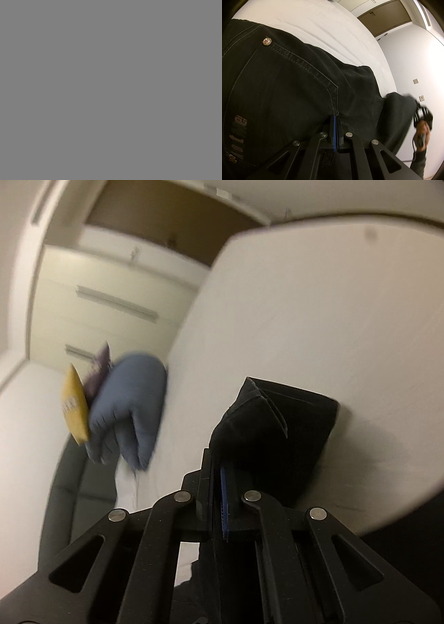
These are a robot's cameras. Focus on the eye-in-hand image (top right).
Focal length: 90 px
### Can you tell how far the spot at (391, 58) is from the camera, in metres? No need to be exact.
1.62 m from the camera.

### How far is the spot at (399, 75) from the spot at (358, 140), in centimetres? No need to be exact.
About 197 cm.

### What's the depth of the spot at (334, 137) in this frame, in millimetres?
Estimated at 78 mm.

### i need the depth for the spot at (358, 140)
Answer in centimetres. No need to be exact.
Looks like 7 cm.

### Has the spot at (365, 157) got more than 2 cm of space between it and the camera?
Yes

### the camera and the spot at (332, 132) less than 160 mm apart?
Yes

